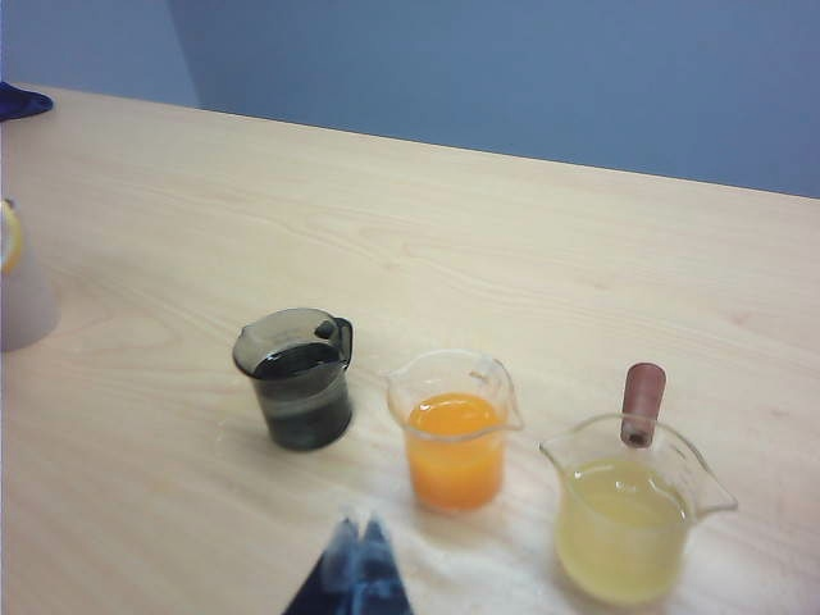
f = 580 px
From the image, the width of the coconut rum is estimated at 4.7 centimeters.
